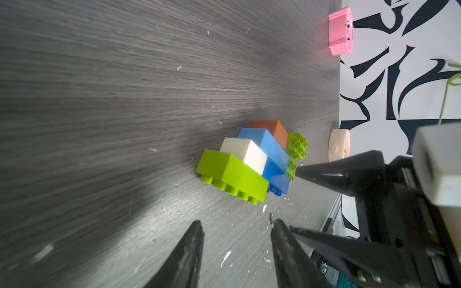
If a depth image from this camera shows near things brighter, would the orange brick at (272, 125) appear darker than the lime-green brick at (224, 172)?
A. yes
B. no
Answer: A.
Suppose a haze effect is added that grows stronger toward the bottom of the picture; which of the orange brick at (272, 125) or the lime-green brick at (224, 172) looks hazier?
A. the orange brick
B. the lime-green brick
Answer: B.
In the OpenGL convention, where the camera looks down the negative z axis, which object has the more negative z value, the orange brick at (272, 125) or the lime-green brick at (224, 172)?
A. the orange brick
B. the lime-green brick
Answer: A.
